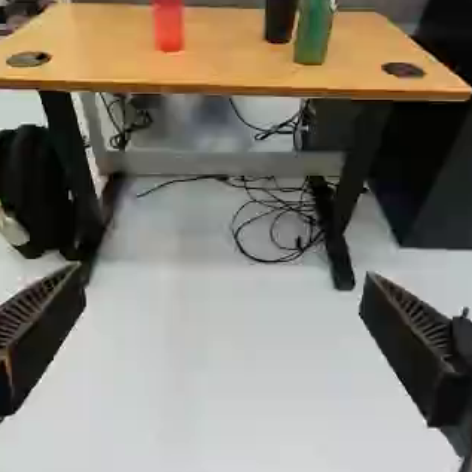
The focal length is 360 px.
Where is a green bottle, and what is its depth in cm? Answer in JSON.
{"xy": [314, 21], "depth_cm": 72.8}
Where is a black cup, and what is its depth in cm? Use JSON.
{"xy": [282, 3], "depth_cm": 82.8}
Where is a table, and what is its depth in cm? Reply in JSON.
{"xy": [90, 48], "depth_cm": 85.0}
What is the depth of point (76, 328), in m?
1.012
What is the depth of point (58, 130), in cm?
98.6
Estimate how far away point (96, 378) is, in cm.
90.7
